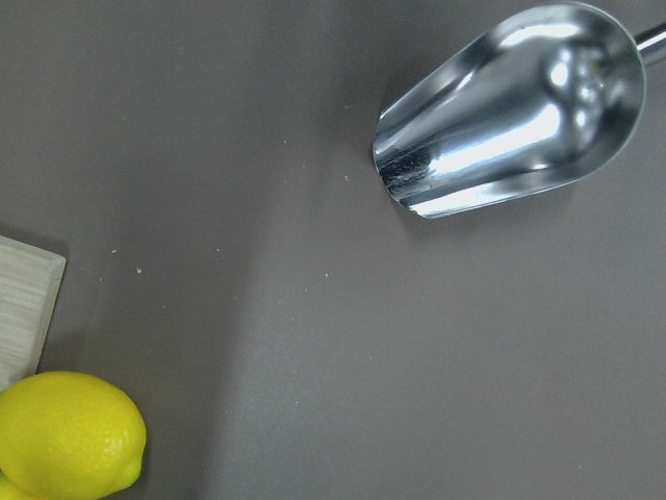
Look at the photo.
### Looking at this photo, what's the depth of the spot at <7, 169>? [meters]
~0.296 m.

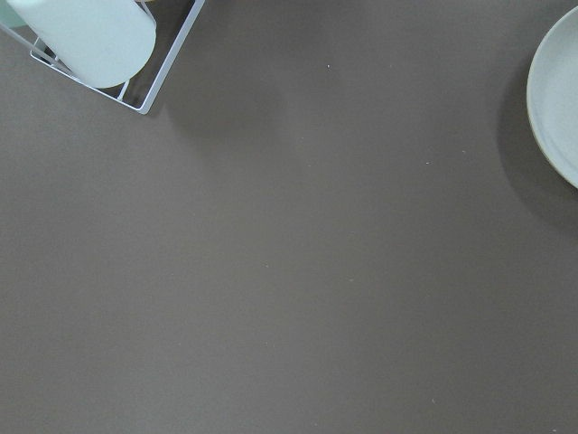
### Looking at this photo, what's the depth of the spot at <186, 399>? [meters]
~0.404 m.

